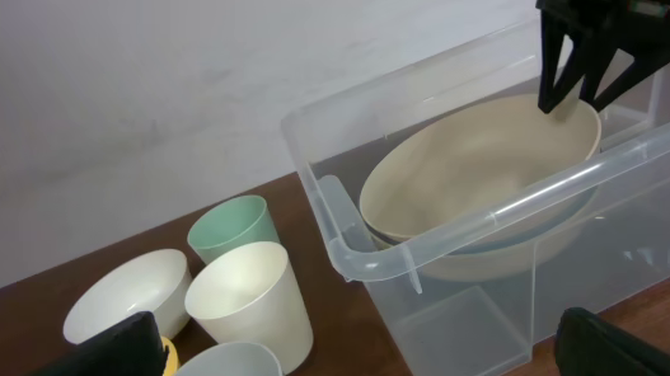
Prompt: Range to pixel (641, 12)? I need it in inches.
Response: 9.6 inches

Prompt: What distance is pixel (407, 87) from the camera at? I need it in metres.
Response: 0.405 metres

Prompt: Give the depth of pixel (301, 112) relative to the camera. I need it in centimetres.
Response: 38.3 centimetres

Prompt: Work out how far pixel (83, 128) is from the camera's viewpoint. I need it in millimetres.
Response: 564 millimetres

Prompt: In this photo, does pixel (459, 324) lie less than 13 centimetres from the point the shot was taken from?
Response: no

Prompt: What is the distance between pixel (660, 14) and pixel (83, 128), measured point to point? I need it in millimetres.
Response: 626 millimetres

